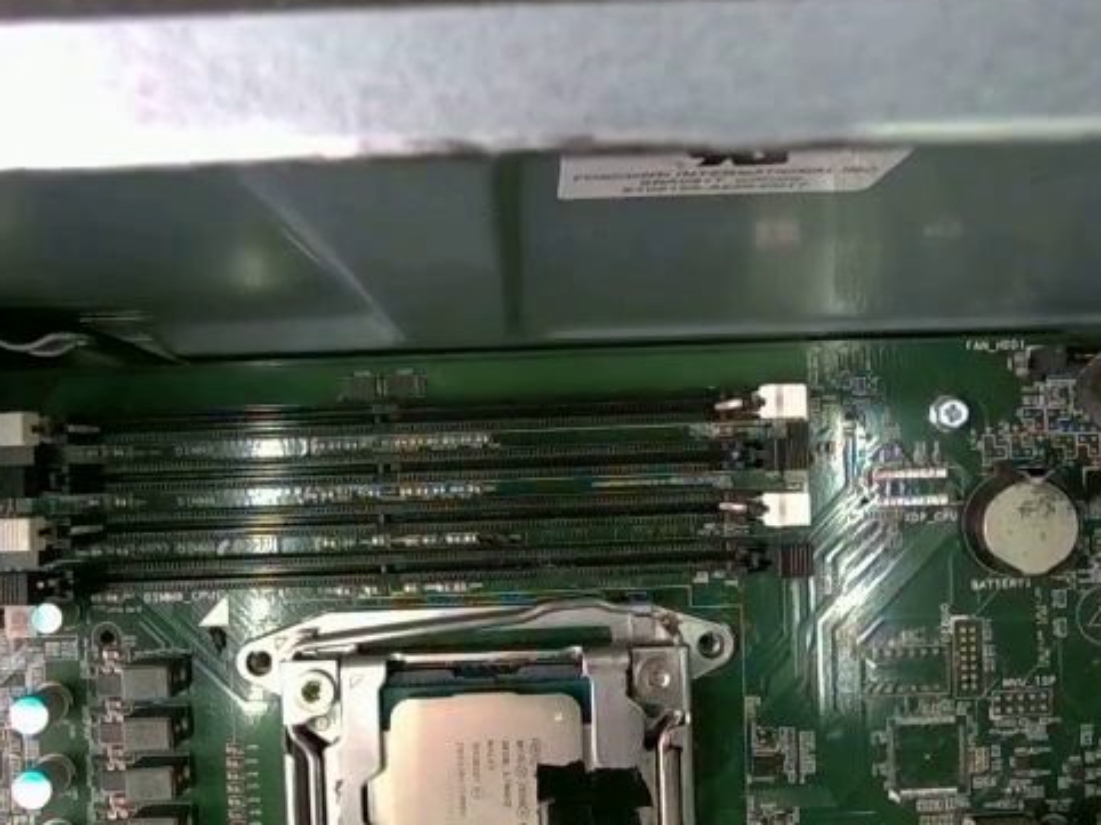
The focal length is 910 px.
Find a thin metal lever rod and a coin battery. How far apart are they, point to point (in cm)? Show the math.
Thin metal lever rod: at (471, 625), depth ≈ 18.5 cm
Coin battery: at (1017, 522), depth ≈ 18.4 cm
Gap across the image ≈ 11.4 cm
Depth gap = 18.5 - 18.4 = 0.1 cm
Total distance = √(gap across the image² + depth gap²) = √(11.4² + 0.1²) = 11.4 cm
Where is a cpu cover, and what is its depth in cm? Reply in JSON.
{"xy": [314, 750], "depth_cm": 18.3}
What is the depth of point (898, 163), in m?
0.079
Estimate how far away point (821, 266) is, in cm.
12.3
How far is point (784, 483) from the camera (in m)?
0.174
